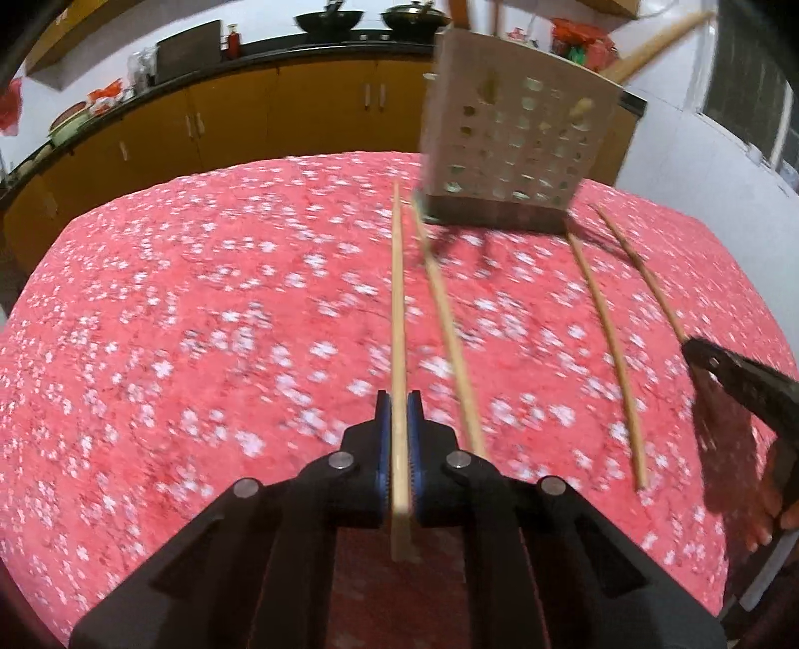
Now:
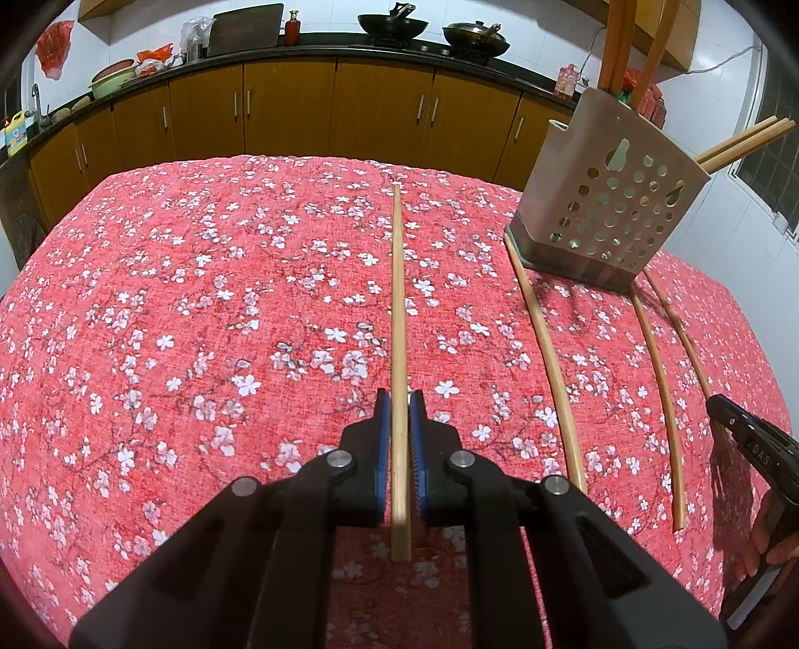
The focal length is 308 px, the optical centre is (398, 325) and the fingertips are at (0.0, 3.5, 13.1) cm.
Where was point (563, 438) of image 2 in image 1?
[457, 388]
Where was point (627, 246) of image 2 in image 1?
[543, 181]
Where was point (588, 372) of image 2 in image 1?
[495, 316]
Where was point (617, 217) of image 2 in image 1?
[518, 152]
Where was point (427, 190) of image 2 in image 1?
[336, 172]
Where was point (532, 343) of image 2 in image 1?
[424, 295]
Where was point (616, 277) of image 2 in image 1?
[539, 216]
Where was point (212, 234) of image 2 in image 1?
[148, 254]
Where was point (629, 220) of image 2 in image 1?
[533, 152]
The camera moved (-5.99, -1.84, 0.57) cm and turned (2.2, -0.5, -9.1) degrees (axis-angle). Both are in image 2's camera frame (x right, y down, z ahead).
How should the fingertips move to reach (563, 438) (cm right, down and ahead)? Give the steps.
Same point in image 1: (457, 388)
Lens distortion: too large to triangulate
Depth ~ 13.0 cm
Right of the camera ~ 8.2 cm
Down from the camera ~ 5.6 cm
Offset = (right, down, depth) - fingertips = (8.2, 5.6, 13.0) - (0.0, 3.5, 13.1) = (8.2, 2.1, -0.1) cm
Between the fingers? no
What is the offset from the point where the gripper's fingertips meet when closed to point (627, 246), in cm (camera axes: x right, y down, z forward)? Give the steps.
Same point in image 1: (543, 181)
Lens distortion: too large to triangulate
Depth ~ 19.2 cm
Right of the camera ~ 18.6 cm
Down from the camera ~ -6.4 cm
Offset = (right, down, depth) - fingertips = (18.6, -6.4, 19.2) - (0.0, 3.5, 13.1) = (18.6, -9.9, 6.1) cm
Between the fingers? no
